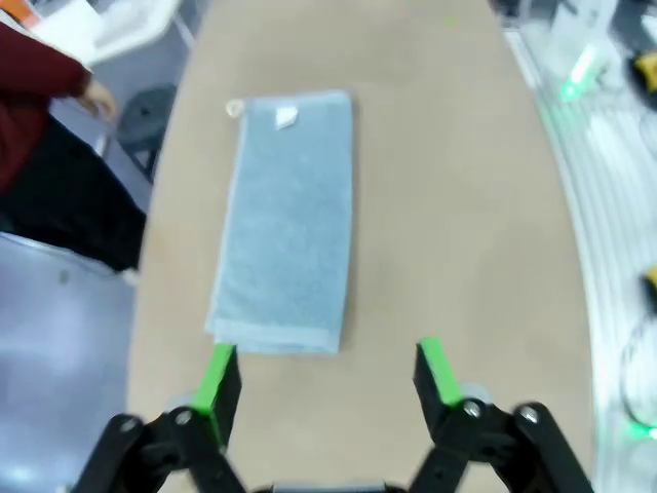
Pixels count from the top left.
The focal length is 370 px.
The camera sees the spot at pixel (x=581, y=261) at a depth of 0.515 m.
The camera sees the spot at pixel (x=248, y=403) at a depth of 0.416 m.
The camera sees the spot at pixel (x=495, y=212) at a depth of 0.435 m.
